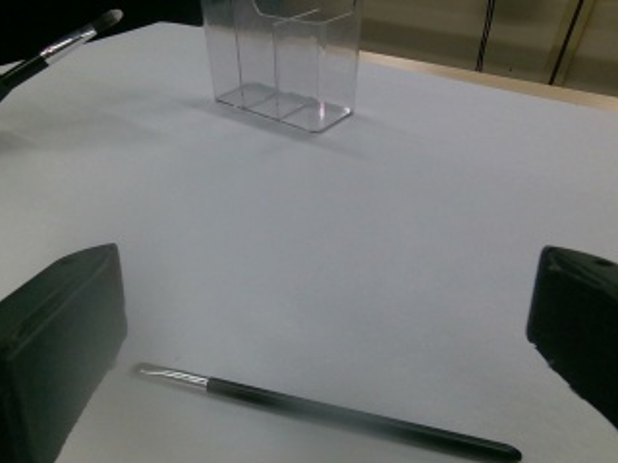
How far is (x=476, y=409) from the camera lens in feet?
0.538

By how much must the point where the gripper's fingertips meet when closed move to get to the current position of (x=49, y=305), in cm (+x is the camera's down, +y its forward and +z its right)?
(0.5, -5.0, -4.3)

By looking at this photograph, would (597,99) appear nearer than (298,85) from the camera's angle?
No

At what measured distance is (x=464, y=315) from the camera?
0.655 feet

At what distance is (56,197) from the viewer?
0.900 feet

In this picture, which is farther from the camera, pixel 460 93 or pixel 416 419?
pixel 460 93

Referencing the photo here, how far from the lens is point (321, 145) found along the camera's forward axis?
0.328 m

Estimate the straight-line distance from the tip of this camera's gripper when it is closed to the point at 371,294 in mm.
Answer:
104

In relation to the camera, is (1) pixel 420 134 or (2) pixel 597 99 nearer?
(1) pixel 420 134

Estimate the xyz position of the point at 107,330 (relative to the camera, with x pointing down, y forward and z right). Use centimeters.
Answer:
(1.9, 7.7, -3.8)

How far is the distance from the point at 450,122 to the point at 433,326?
0.723 ft

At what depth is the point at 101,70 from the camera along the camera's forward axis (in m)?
0.474

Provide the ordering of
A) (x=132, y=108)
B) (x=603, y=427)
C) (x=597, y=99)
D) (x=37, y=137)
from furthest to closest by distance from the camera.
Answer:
(x=597, y=99), (x=132, y=108), (x=37, y=137), (x=603, y=427)

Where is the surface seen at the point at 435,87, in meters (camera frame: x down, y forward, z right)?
(-0.142, 0.419, 0.124)

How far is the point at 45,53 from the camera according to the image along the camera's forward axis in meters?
0.314

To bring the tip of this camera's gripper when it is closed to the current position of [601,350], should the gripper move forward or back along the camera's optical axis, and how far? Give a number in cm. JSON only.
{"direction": "back", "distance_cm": 3.9}

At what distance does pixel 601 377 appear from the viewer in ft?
0.244

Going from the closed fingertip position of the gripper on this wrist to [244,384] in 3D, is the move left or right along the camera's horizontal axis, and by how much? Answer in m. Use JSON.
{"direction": "left", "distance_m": 0.029}

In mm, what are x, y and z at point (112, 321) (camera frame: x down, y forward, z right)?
(17, 79, -38)

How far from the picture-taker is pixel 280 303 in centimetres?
20.5

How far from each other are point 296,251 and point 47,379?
0.579ft

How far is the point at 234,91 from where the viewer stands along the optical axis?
37.3 cm

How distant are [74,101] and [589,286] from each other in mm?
455

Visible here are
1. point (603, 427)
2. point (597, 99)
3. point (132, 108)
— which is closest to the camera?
point (603, 427)

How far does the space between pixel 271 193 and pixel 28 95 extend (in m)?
0.323

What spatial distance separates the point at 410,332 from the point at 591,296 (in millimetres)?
123

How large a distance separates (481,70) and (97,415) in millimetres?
1545
